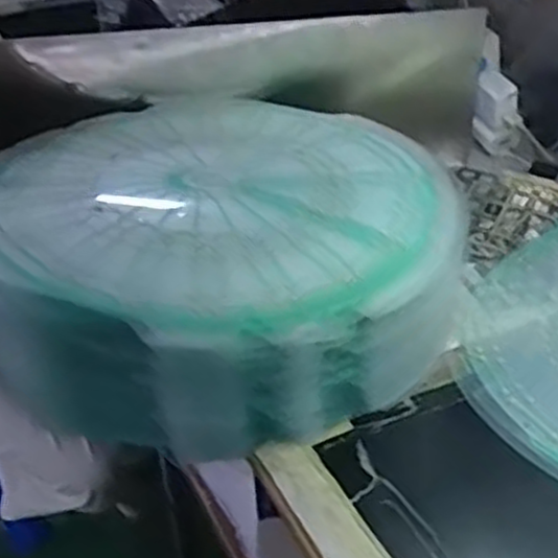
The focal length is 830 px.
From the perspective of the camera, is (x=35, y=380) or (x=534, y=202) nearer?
(x=35, y=380)

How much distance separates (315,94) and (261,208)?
29.6 centimetres

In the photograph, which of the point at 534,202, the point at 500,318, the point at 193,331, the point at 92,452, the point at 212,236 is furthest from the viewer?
the point at 92,452

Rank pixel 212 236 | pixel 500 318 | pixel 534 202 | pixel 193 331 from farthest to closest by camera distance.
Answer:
pixel 534 202 → pixel 500 318 → pixel 212 236 → pixel 193 331

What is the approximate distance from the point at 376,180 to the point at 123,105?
0.29 metres

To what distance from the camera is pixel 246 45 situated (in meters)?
0.77

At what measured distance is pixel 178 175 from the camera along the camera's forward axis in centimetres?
64.7

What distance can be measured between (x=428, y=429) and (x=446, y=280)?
0.10 meters

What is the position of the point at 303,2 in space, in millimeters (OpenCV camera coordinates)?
(23, -259, 789)

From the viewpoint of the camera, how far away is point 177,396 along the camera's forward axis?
50.9 centimetres

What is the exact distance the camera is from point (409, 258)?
56.5 centimetres

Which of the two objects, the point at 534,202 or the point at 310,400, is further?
the point at 534,202

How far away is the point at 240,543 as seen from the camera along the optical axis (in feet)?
2.41

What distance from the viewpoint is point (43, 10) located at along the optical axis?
1522mm

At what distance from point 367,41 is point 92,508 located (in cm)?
79.1

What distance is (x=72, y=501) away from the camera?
1.19m

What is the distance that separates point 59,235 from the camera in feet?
1.81

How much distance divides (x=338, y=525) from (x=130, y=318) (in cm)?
18.0

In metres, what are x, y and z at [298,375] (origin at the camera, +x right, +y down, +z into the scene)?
(0.012, 0.062, 0.526)

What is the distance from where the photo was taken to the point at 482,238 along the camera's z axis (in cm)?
75.7

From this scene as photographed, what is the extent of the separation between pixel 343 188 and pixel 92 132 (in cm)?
24.7

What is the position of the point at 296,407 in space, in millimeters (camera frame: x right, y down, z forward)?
(11, 84, 540)
